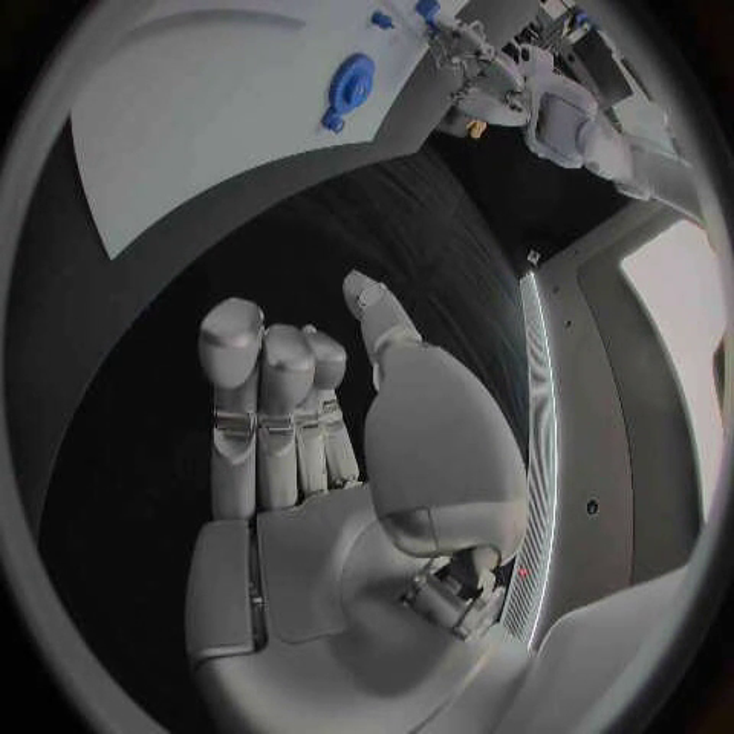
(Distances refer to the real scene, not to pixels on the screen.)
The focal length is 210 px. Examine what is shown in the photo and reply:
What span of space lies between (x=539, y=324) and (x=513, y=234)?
3.293ft

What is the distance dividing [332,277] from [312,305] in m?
0.140

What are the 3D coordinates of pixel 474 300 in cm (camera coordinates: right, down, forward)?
(85.6, -39.4, 138.4)

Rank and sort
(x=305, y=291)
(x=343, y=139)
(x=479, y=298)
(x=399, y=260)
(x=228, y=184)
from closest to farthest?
(x=228, y=184) → (x=343, y=139) → (x=305, y=291) → (x=399, y=260) → (x=479, y=298)

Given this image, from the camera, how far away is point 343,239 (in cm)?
86.0

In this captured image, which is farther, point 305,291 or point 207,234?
point 305,291

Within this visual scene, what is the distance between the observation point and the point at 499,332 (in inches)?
60.33

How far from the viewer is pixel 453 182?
175.8 centimetres

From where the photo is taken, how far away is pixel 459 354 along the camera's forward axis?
1135 mm

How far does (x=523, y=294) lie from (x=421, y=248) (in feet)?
7.115

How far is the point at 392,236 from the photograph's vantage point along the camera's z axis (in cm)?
103.5

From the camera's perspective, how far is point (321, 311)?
2.432 ft

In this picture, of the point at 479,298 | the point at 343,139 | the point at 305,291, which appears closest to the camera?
the point at 343,139

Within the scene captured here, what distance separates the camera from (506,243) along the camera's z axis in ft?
7.165

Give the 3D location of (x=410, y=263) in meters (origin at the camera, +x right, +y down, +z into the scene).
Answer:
(0.274, -0.450, 1.064)

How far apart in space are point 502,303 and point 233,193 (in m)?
2.199

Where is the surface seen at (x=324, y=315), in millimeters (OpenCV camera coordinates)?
(-131, -148, 744)

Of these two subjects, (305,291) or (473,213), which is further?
(473,213)

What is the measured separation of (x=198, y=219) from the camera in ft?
0.456

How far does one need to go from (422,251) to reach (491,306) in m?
0.855

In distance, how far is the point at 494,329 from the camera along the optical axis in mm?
1486

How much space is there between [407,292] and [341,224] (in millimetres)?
419

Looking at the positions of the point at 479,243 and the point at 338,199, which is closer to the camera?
the point at 338,199
